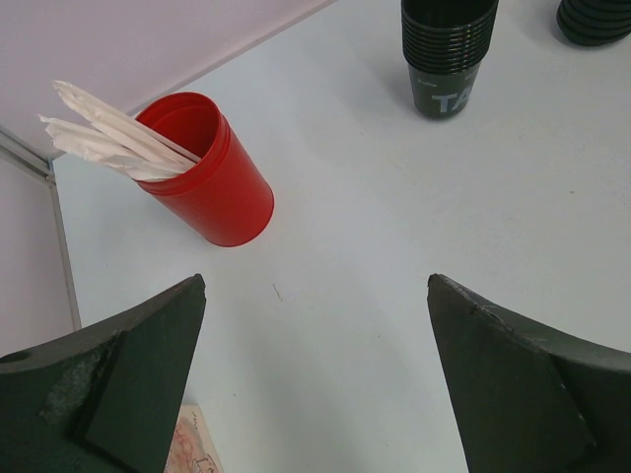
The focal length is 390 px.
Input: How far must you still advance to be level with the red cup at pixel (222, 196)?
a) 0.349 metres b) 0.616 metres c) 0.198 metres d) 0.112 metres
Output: c
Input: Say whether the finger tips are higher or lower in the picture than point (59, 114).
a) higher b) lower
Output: b
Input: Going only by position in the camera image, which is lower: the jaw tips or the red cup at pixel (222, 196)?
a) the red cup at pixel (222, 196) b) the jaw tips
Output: b
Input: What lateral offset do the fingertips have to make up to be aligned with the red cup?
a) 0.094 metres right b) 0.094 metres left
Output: b
